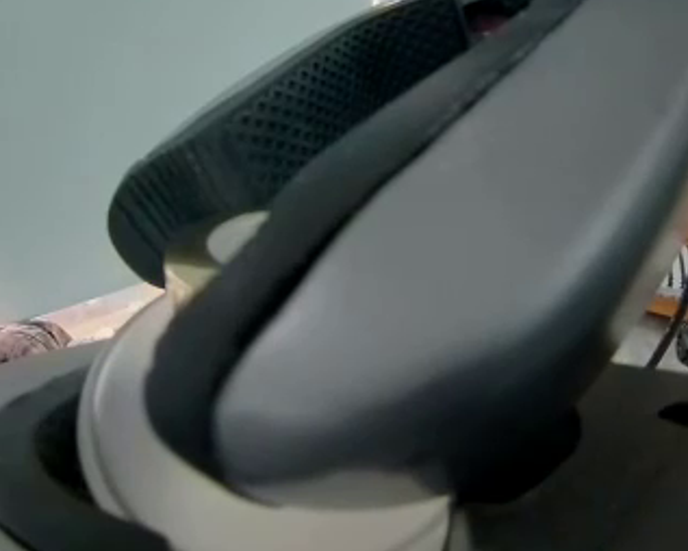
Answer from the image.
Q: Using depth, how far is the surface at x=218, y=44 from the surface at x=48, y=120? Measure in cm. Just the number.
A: 57.2
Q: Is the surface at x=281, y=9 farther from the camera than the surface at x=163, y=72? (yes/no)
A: yes
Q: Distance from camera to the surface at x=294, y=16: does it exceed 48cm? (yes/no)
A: yes
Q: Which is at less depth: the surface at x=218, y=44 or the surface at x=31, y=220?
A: surface at x=31, y=220
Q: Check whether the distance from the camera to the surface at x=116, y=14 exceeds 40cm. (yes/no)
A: yes
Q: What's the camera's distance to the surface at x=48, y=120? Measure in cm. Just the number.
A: 55.9
